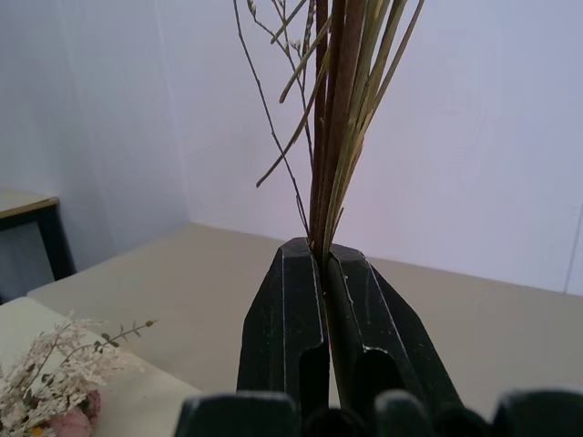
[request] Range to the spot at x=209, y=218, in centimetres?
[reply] Approximately 87.1 cm.
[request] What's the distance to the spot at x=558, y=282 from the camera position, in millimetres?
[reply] 504 mm.
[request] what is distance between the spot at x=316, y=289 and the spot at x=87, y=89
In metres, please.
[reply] Somewhere around 1.083 m.
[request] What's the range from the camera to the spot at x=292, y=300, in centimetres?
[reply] Its depth is about 6.8 cm.
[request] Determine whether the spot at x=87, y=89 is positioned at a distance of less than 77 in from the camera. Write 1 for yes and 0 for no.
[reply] 1
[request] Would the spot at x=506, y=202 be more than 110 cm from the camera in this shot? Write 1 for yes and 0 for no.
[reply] 0
